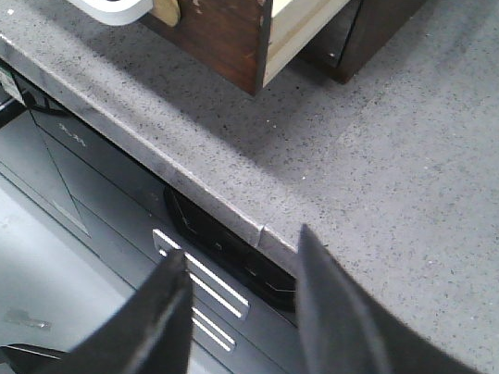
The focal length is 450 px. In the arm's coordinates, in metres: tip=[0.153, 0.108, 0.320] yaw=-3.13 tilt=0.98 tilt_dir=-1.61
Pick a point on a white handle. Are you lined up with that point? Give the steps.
White handle: at (120, 12)
Where the gripper would land if lowered vertically: below the image
Gap right in the image ≈ -0.066 m
Gap up in the image ≈ 0.180 m
Image right, in the arm's axes = (cos(yaw), sin(yaw)) = (cos(-3.13), sin(-3.13)) = (-1.000, -0.012)
Image up, in the arm's axes = (-sin(yaw), cos(yaw)) = (0.012, -1.000)
Move = gap right · image right + gap up · image up = -0.066 · (-1.000, -0.012) + 0.180 · (0.012, -1.000) = (0.068, -0.179) m
Target = tip + move = (0.153, 0.108) + (0.068, -0.179) = (0.221, -0.071) m
Distance to move = √(0.068² + (-0.179)²) = 0.191 m
Lined up (within 0.02 m)? 0.191 ≥ 0.02, so no
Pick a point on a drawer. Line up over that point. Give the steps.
Drawer: at (242, 6)
Where the gripper would land if lowered vertically: below the image
Gap right in the image ≈ 0.003 m
Gap up in the image ≈ 0.159 m
Image right, in the arm's axes = (cos(yaw), sin(yaw)) = (cos(-3.13), sin(-3.13)) = (-1.000, -0.012)
Image up, in the arm's axes = (-sin(yaw), cos(yaw)) = (0.012, -1.000)
Move = gap right · image right + gap up · image up = 0.003 · (-1.000, -0.012) + 0.159 · (0.012, -1.000) = (-0.001, -0.159) m
Target = tip + move = (0.153, 0.108) + (-0.001, -0.159) = (0.152, -0.051) m
Distance to move = √((-0.001)² + (-0.159)²) = 0.159 m
Lined up before the move (within 0.02 m)? 0.159 ≥ 0.02, so no
